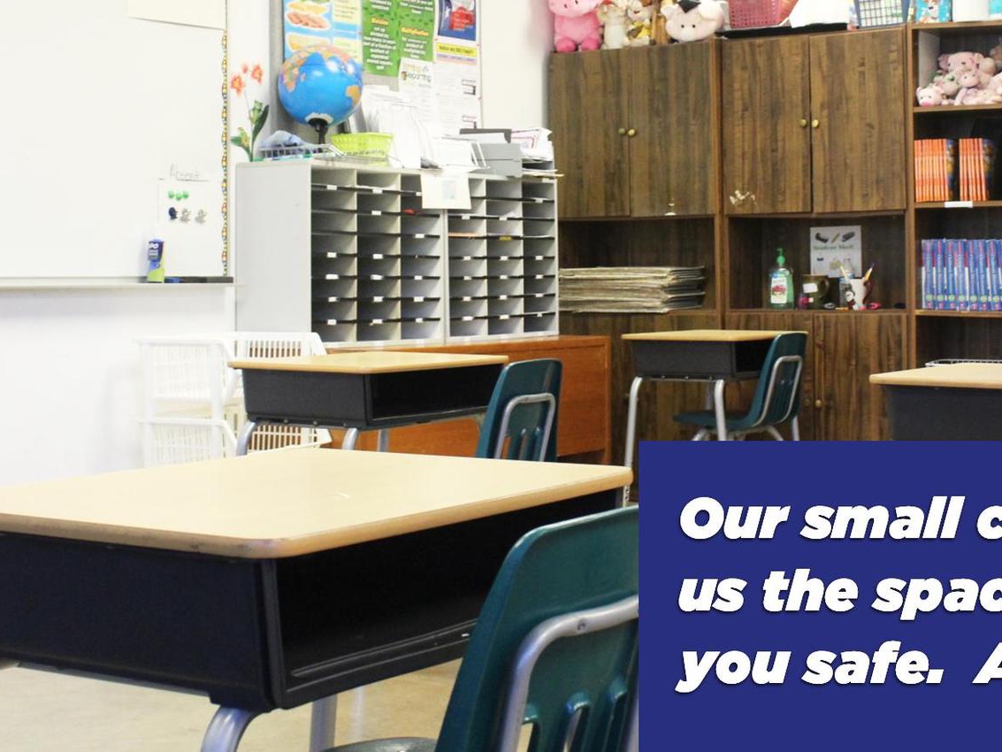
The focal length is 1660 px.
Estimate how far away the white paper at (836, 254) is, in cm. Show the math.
Opposite edges: (809, 251), (862, 251)
Real size ≈ 23.3 cm
Apparent size = 862 - 809 = 53 px
Distance = focal length · real size / apparent size = 1660 · 23.3 / 53 = 729.8 cm
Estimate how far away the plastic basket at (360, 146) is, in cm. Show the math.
Opposite edges: (328, 142), (391, 148)
Real size ≈ 22.6 cm
Apparent size = √((391 - 328)² + (148 - 142)²) = 63 px
Distance = focal length · real size / apparent size = 1660 · 22.6 / 63 = 595.5 cm
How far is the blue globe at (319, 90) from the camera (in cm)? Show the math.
Opposite edges: (277, 85), (363, 85)
Real size ≈ 30.5 cm
Apparent size = 363 - 277 = 86 px
Distance = focal length · real size / apparent size = 1660 · 30.5 / 86 = 588.7 cm
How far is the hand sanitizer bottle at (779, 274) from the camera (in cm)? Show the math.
Opposite edges: (780, 247), (781, 309)
Real size ≈ 26.5 cm
Apparent size = √((781 - 780)² + (309 - 247)²) = 62 px
Distance = focal length · real size / apparent size = 1660 · 26.5 / 62 = 709.5 cm
